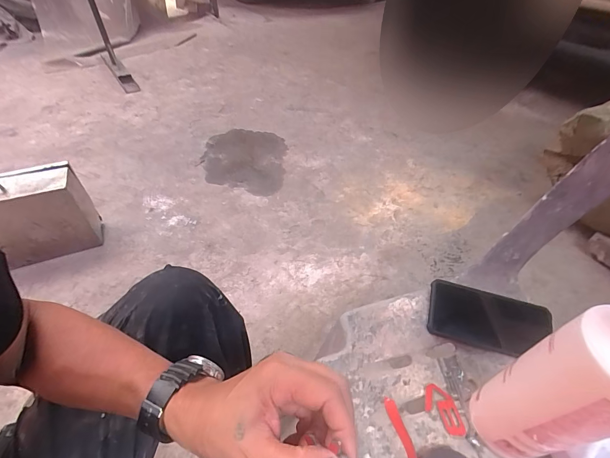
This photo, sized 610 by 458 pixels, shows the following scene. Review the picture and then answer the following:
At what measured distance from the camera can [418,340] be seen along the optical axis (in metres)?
0.432

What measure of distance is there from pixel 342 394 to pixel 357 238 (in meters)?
0.860

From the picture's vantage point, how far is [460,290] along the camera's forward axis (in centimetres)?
46.0

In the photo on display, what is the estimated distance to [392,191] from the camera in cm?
124.5

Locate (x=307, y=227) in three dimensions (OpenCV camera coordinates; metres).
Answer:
(0.008, -0.004, 1.088)

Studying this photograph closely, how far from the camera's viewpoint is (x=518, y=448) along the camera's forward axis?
320 mm

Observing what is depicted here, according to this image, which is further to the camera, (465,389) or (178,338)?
(465,389)

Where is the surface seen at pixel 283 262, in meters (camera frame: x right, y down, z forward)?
(-0.069, 0.108, 0.987)

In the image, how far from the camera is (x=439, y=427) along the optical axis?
370 millimetres

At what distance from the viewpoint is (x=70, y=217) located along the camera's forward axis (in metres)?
0.857

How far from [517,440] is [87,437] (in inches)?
17.39

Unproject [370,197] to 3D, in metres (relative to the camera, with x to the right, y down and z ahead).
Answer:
(0.252, -0.121, 1.184)

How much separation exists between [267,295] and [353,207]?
475 mm

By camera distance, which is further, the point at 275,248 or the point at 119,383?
the point at 275,248

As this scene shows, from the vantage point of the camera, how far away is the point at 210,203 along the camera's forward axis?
1147mm

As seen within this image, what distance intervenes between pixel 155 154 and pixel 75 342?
118.6cm

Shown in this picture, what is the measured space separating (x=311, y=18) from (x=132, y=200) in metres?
2.076

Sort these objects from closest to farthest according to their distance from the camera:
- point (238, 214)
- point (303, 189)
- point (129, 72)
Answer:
1. point (238, 214)
2. point (303, 189)
3. point (129, 72)

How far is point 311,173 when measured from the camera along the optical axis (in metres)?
1.292

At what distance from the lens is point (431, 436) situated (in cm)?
36.1

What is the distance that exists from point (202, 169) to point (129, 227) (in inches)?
14.58

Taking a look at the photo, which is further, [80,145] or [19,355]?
[80,145]

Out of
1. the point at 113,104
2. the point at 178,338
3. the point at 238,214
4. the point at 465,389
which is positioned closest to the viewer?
the point at 178,338
